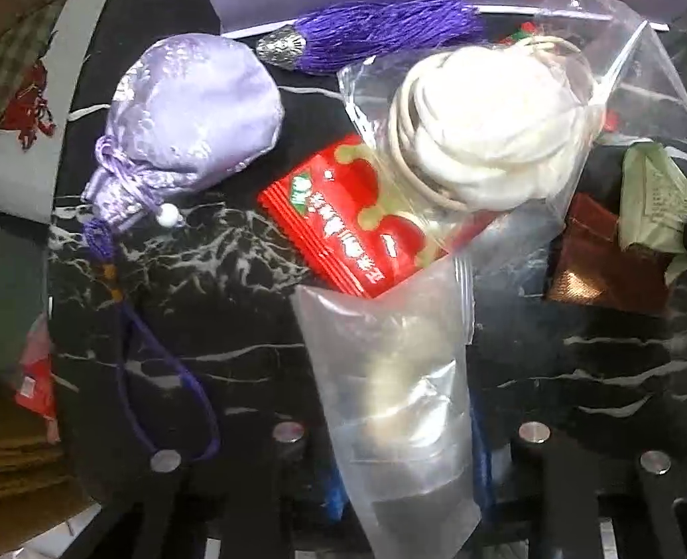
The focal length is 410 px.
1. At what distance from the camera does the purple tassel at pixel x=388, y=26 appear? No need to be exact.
~13 centimetres
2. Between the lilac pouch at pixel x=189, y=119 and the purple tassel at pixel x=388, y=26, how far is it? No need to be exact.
~8 centimetres
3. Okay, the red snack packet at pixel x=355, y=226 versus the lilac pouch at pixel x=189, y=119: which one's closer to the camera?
The lilac pouch
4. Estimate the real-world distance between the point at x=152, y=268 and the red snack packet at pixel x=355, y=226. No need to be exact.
~8 centimetres
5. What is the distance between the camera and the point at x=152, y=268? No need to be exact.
~15 centimetres
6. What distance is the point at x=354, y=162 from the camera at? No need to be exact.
~13 centimetres
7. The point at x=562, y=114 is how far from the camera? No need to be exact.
~10 centimetres
